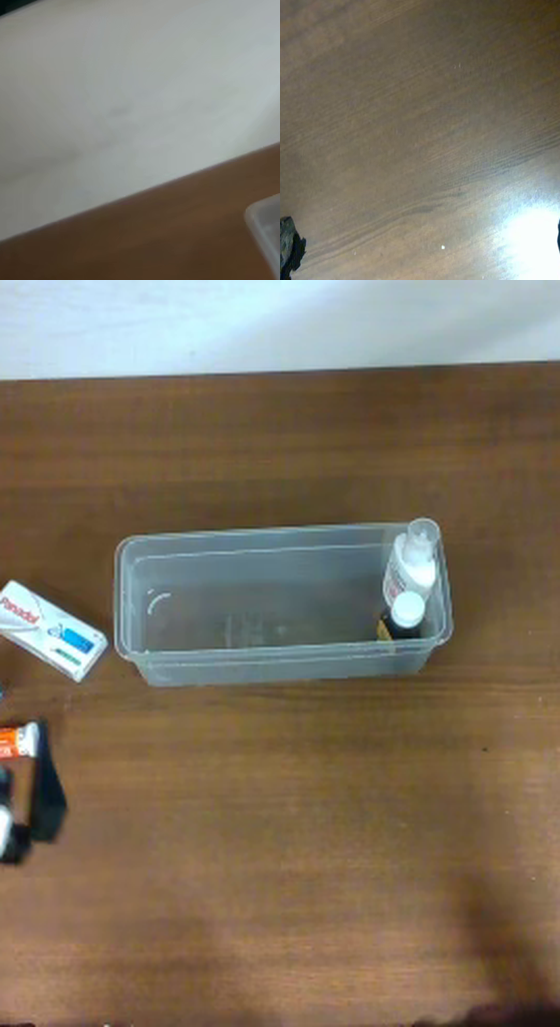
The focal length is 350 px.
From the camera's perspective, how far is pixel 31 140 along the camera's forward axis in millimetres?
644

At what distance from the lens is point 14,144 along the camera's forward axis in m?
0.646

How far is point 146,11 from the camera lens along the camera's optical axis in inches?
22.33

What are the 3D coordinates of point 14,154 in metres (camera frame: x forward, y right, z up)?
(0.654, -0.235, -0.028)

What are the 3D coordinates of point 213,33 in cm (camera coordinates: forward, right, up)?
(58.5, 12.5, 17.9)

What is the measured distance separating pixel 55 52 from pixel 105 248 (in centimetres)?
33.6

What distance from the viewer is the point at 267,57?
604 millimetres

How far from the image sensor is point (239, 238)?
478mm

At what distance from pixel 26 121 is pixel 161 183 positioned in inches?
11.04

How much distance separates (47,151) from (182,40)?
0.317 metres

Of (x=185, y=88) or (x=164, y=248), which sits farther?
(x=185, y=88)

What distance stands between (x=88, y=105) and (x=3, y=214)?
11.49 inches

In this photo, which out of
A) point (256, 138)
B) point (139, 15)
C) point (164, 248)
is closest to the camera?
point (164, 248)

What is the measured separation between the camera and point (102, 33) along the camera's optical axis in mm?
578

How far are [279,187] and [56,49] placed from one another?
425 mm

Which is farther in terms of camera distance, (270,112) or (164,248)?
(270,112)

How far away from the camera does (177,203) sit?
610mm

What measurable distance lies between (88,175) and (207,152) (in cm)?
23.4

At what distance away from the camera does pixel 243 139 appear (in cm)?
66.2

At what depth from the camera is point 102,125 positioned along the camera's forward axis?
2.099ft

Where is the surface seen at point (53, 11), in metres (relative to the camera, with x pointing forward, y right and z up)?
(0.562, -0.140, 0.207)

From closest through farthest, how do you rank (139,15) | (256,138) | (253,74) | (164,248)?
(164,248) < (139,15) < (253,74) < (256,138)

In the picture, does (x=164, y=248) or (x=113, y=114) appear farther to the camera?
(x=113, y=114)
